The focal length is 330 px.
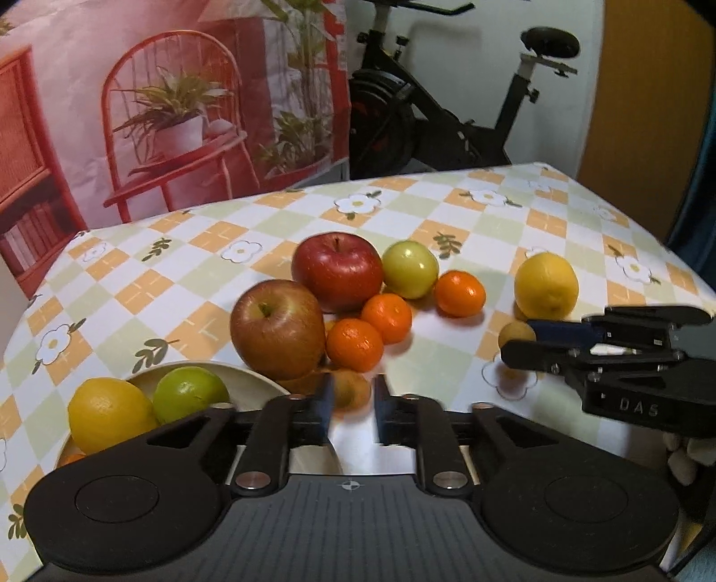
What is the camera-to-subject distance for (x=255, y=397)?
206mm

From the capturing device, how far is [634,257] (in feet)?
1.09

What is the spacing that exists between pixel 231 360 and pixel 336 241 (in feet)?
0.41

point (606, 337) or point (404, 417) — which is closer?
point (404, 417)

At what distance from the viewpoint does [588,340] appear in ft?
0.61

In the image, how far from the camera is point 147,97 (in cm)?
58.5

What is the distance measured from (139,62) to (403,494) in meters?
0.91

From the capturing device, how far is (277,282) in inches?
8.66

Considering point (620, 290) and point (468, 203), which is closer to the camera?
point (620, 290)

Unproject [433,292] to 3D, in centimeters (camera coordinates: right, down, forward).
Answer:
(6.8, -0.9, 27.3)

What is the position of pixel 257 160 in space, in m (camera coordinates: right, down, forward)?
(-0.305, -0.462, 0.990)

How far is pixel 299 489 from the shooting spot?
0.201ft

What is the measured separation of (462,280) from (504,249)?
5.08 inches

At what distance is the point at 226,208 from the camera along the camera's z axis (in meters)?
0.44

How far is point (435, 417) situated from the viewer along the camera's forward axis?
0.10 m

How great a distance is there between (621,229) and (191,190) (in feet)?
3.27

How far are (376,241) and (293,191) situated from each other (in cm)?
18.4

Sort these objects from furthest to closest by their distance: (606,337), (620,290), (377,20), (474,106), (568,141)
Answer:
(474,106) > (568,141) > (377,20) > (620,290) > (606,337)

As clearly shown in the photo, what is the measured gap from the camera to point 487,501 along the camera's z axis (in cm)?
5.4

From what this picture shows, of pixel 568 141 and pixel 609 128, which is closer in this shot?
pixel 609 128

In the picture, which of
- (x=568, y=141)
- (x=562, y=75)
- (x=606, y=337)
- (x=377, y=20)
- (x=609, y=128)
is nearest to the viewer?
(x=606, y=337)

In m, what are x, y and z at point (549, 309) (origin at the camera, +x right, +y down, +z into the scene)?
(0.155, 0.005, 0.231)

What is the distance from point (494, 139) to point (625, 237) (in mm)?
889
